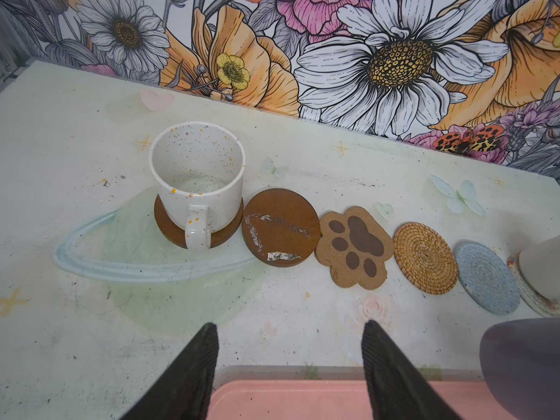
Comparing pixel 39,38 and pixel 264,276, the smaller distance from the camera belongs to pixel 264,276.
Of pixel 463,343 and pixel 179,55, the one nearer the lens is pixel 463,343.
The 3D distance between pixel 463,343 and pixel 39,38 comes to 0.772 meters.
